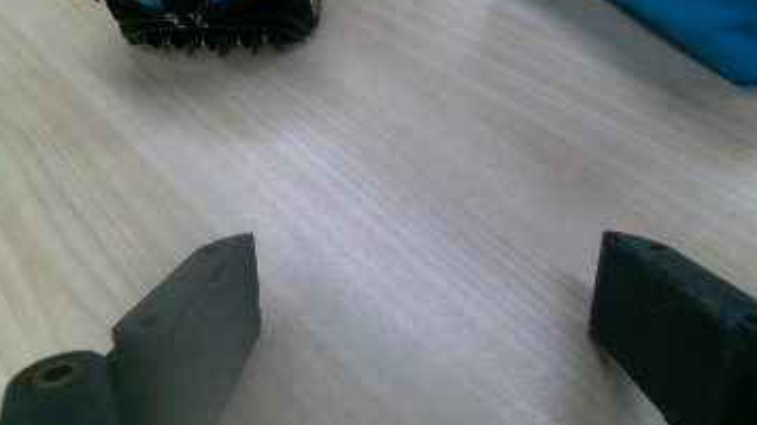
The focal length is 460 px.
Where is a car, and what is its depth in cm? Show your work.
Location: (181, 13)
Edge pixels: (113, 14), (320, 14)
Apparent span = 320 - 113 = 207 px
Actual span ≈ 6.2 cm
Distance from the camera = focal length * actual span / apparent span = 460 * 6.2 / 207 = 13.8 cm
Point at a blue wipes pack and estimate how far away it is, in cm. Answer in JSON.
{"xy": [753, 24], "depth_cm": 11.5}
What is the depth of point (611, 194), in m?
0.117
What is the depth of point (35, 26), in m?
0.162
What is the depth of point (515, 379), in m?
0.097
